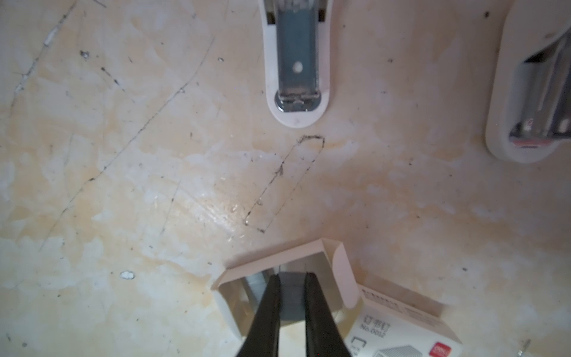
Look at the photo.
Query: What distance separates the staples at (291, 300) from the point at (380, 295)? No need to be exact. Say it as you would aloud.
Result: Six centimetres
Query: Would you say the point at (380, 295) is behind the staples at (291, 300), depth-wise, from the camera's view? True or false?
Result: True
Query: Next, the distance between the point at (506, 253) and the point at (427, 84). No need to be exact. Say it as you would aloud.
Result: Nine centimetres
